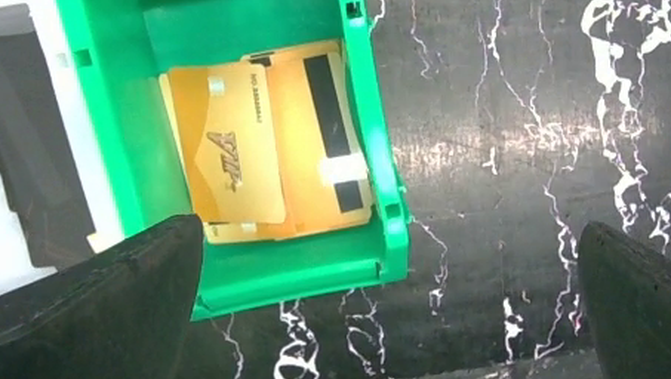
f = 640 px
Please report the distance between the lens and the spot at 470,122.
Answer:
approx. 353mm
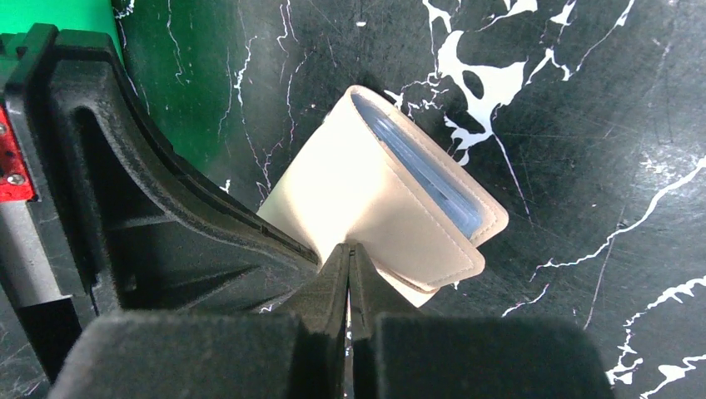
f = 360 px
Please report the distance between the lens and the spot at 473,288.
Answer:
approx. 155mm
